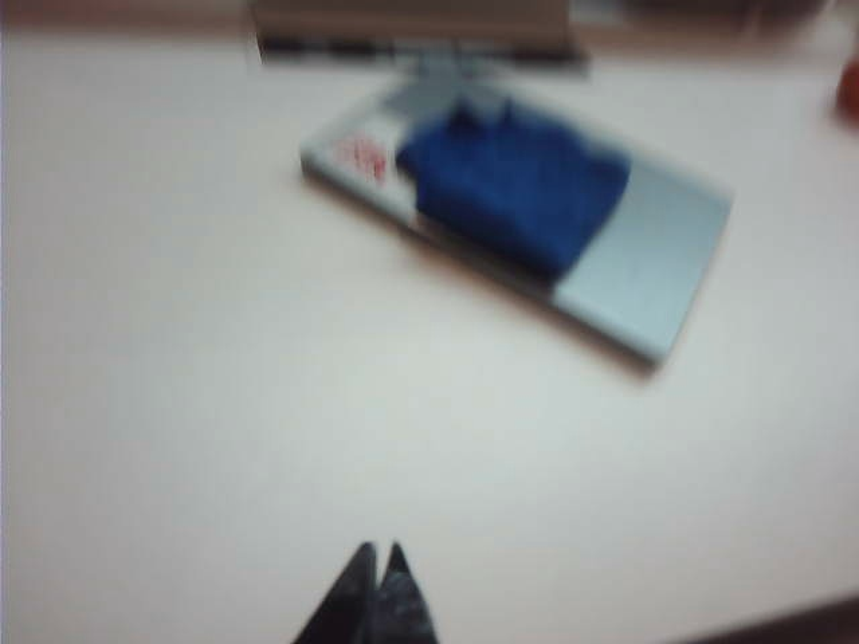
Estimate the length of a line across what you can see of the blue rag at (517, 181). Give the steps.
True size ≈ 16.9 cm
Edge pixels: (418, 128), (600, 226)
Size in the image = √((600 − 418)² + (226 − 128)²) = 207 px
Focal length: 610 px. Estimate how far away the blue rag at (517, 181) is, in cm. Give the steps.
Depth = focal length × true size / size in the image = 610 × 16.9 / 207 = 49.8 cm
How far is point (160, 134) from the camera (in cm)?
51.0
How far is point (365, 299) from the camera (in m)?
0.434
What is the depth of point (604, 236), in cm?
49.4
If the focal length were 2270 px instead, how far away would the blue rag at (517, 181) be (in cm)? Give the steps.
Depth = focal length × true size / size in the image = 2270 × 16.9 / 207 = 185.3 cm
